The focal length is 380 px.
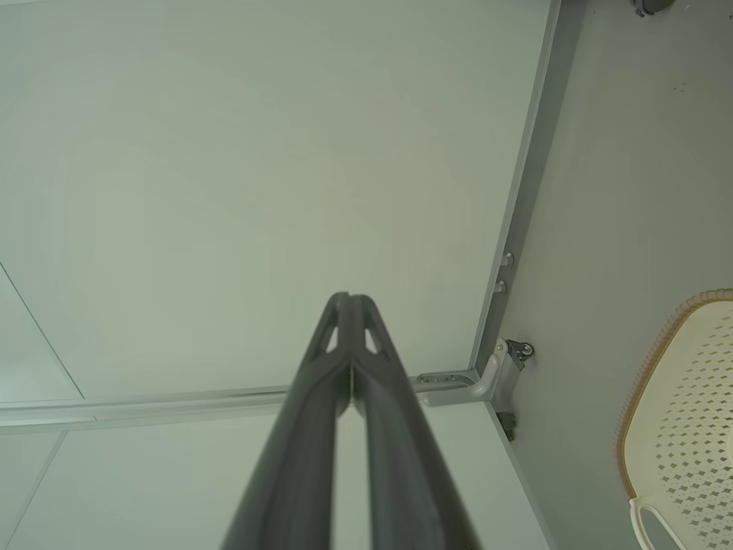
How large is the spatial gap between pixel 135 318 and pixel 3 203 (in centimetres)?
37.1

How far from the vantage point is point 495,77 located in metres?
0.717

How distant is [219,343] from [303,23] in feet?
2.522

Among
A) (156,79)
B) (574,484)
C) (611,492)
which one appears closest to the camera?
(156,79)

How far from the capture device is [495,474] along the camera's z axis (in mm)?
874

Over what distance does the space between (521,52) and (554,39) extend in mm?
78

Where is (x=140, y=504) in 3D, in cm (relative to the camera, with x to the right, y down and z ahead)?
(-51.4, 52.6, 80.6)

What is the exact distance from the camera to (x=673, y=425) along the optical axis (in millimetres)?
456

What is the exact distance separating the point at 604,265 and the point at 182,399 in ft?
3.590

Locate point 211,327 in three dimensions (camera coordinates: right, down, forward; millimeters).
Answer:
(-404, 138, 951)

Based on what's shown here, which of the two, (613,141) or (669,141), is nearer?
(669,141)

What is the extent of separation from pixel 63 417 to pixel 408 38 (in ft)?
4.196

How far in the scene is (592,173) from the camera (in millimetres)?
709

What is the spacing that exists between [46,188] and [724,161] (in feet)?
3.674

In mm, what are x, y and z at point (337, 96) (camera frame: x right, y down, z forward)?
(-56, -335, 699)

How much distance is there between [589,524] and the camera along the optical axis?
78.2cm

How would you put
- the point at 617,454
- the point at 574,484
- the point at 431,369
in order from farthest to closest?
1. the point at 431,369
2. the point at 574,484
3. the point at 617,454

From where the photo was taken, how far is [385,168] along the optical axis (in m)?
0.786

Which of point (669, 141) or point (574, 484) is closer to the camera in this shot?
point (669, 141)

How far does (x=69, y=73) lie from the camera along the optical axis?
23.92 inches

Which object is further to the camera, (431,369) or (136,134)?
(431,369)

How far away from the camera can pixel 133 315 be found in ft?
2.949

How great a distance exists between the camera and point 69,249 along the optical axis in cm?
78.2
